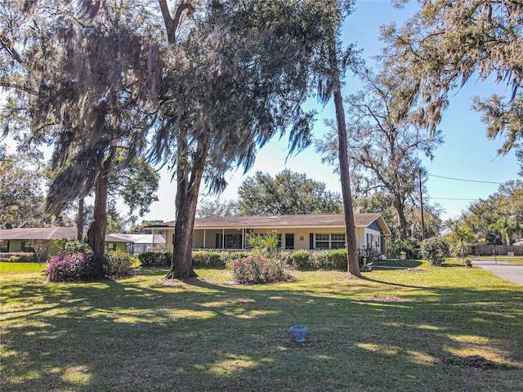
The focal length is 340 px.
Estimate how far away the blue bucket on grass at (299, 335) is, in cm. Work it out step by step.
Edge pixels: (289, 331), (307, 331)
True span ≈ 26.3 cm
Span in the image = 307 - 289 = 18 px
Depth = focal length × true span / span in the image = 340 × 26.3 / 18 = 496.8 cm
